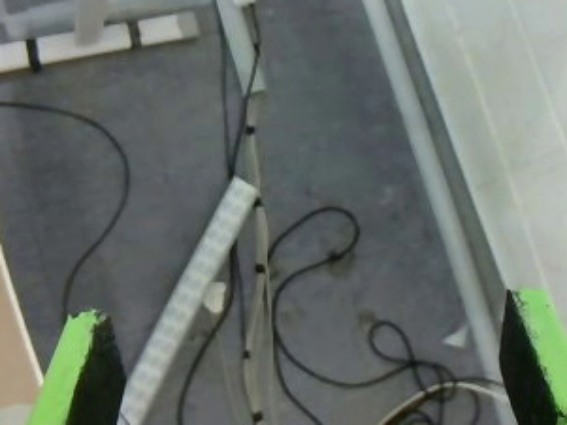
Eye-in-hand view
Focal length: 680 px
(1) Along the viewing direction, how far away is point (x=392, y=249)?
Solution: 1.559 m
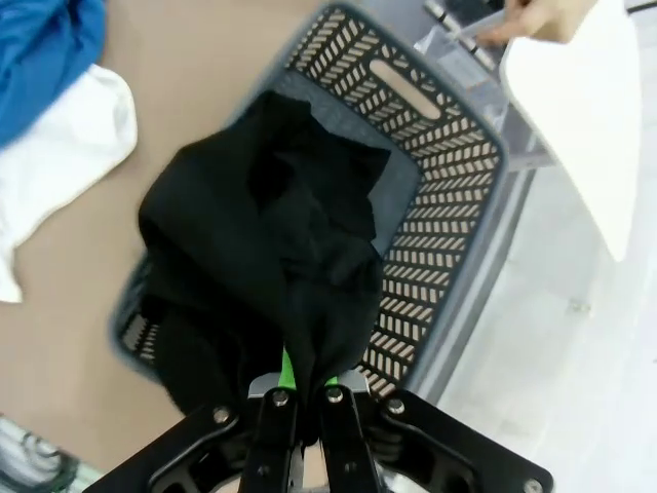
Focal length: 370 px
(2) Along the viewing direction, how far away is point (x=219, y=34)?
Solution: 0.316 m
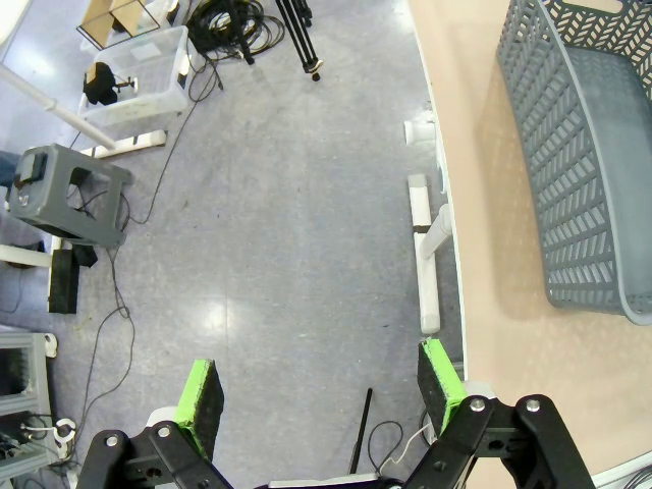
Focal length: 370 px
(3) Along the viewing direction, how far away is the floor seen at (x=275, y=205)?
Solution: 1.259 m
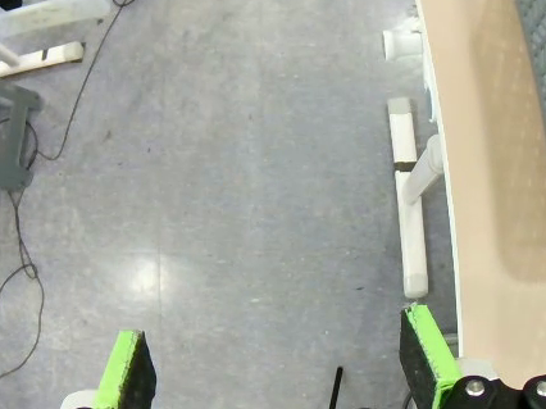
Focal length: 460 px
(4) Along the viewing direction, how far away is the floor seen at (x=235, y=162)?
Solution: 1.240 m
